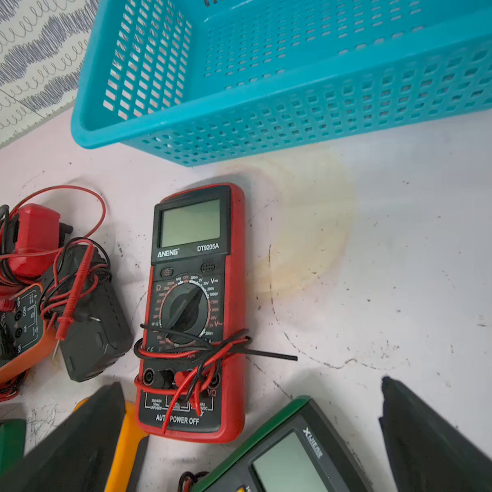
the teal basket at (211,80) alignment move from the gripper axis (centimetres; count right and down as positive): [-4.4, -10.2]
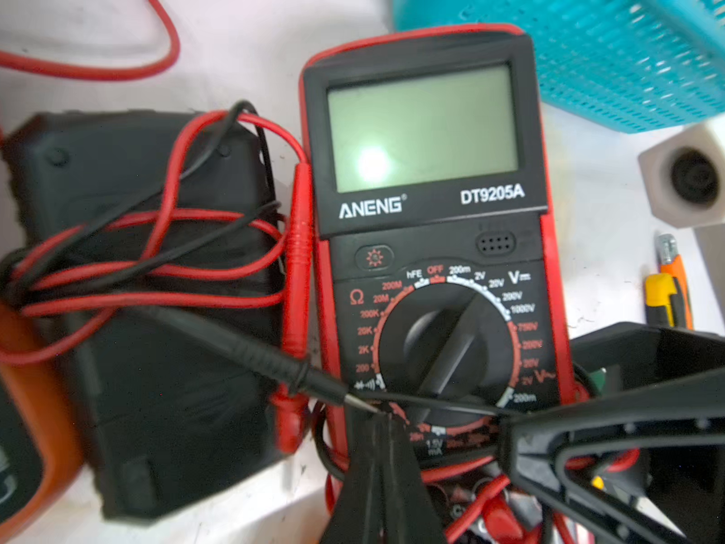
the basket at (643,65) alignment move from the gripper axis (centimetres; count right and down as positive): [+16.4, -10.6]
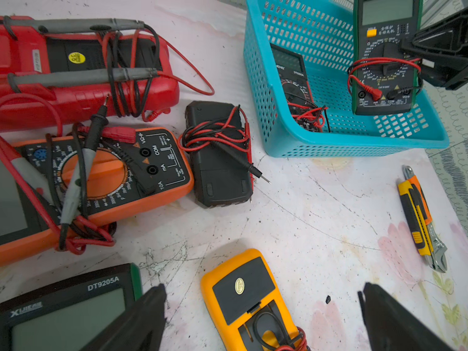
the orange multimeter at (249,314) alignment move from the gripper axis (centimetres; count right and down as positive): [-1.5, +10.4]
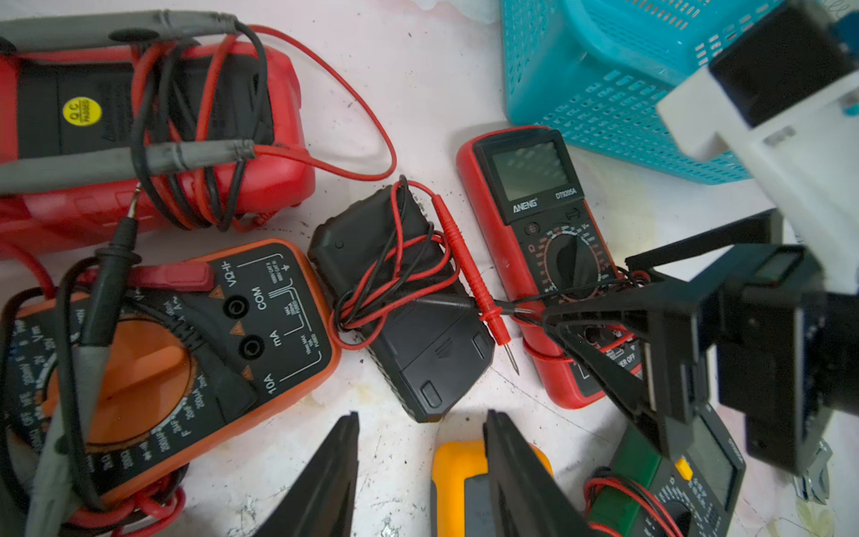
the green meter alignment move from the gripper axis (centimetres; use signs: + is right and down): [+19.0, +13.6]
